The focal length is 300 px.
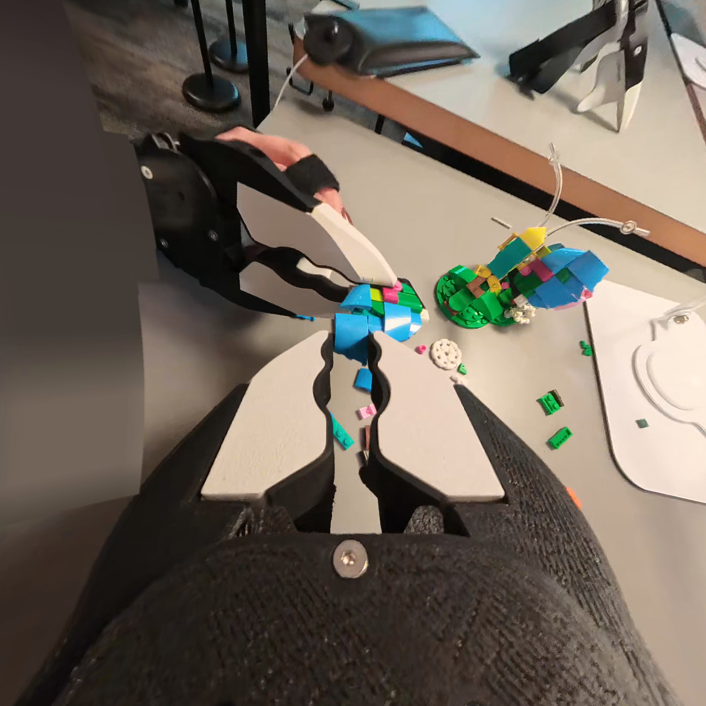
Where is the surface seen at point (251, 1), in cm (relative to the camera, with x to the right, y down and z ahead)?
(-10.8, -37.3, 31.4)

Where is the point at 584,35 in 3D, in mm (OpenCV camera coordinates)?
(261, -358, 334)

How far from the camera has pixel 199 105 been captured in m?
1.30

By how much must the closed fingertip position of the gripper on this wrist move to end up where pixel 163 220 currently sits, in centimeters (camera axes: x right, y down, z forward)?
(-10.9, -6.9, 2.7)

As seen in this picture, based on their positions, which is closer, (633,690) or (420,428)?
(633,690)

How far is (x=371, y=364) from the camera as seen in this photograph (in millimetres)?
120

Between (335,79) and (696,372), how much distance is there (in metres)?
0.50

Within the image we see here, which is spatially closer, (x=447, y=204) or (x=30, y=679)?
(x=30, y=679)

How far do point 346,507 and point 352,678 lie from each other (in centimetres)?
17.6

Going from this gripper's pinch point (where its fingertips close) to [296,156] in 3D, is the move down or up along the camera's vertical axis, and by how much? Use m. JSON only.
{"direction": "up", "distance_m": 0.102}

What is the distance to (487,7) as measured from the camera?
46.4 cm

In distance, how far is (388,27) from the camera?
336mm

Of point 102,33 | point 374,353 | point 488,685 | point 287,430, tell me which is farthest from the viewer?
point 102,33

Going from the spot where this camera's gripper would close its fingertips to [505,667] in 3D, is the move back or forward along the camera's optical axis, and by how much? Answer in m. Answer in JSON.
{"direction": "back", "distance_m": 0.105}

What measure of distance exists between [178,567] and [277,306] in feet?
0.51

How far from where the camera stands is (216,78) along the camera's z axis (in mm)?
1351

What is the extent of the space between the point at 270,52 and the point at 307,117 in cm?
189.4

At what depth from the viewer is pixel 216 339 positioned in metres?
0.23

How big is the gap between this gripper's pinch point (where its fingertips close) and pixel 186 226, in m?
0.12

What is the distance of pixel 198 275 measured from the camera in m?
0.19

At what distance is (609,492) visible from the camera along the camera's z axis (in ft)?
0.82

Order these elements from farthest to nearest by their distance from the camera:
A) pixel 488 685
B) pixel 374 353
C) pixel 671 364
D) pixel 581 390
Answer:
pixel 671 364
pixel 581 390
pixel 374 353
pixel 488 685

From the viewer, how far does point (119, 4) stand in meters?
1.49

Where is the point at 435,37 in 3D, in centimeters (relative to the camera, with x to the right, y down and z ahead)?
(9.8, -37.7, 35.4)

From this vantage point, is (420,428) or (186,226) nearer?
(420,428)

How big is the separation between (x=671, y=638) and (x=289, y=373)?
1.125 ft

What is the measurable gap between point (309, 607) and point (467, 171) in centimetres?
47.2
